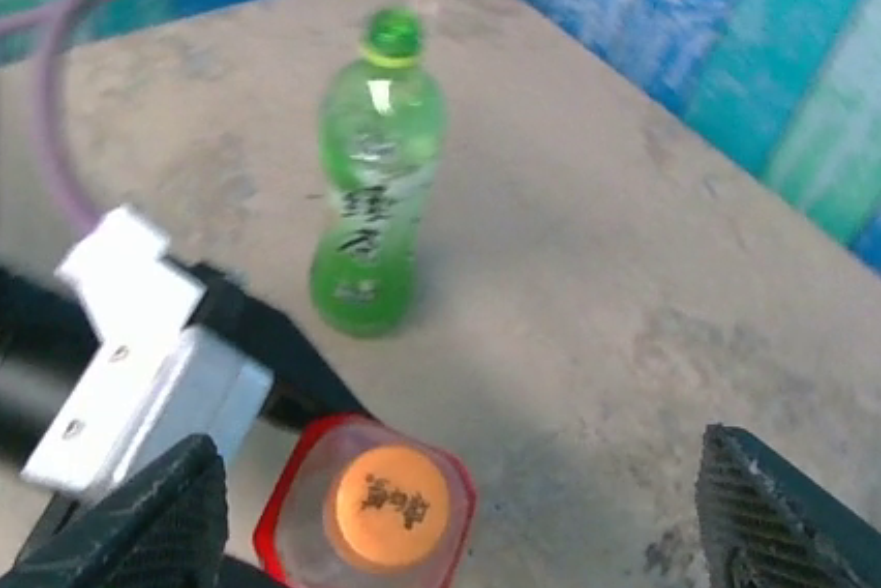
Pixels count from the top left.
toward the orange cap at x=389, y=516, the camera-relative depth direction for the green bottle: closer
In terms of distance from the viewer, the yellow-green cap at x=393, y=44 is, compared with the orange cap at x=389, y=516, farther.
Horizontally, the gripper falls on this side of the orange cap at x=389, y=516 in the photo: right
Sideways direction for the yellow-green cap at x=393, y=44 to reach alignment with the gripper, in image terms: right.
